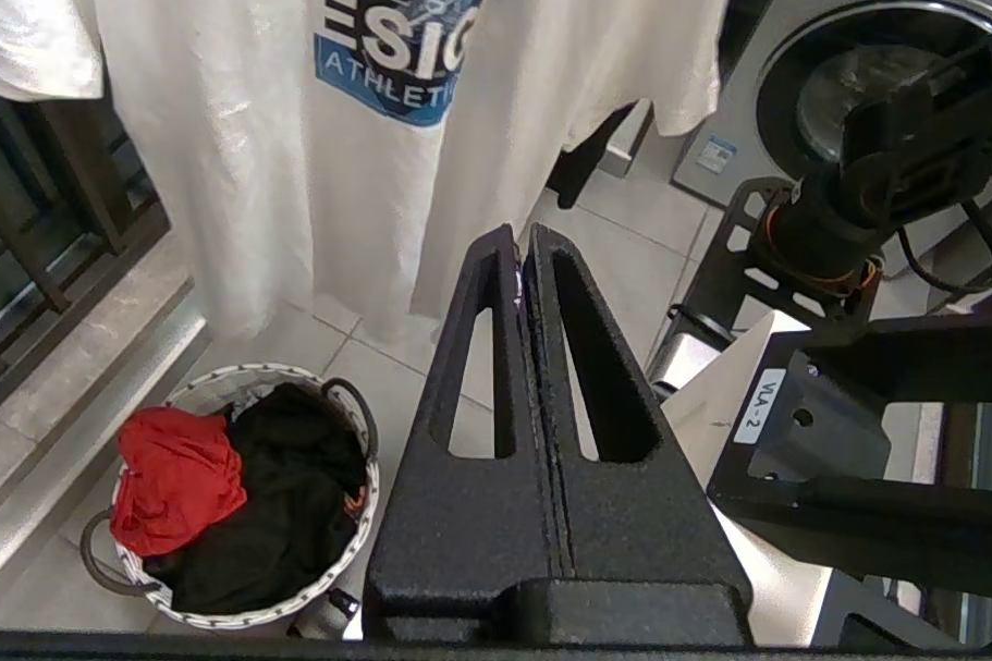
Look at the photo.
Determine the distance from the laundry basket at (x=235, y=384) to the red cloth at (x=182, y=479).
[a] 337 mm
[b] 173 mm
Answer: [b]
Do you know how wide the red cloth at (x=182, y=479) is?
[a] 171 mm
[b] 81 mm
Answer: [a]
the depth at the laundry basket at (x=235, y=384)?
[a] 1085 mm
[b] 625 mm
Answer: [a]
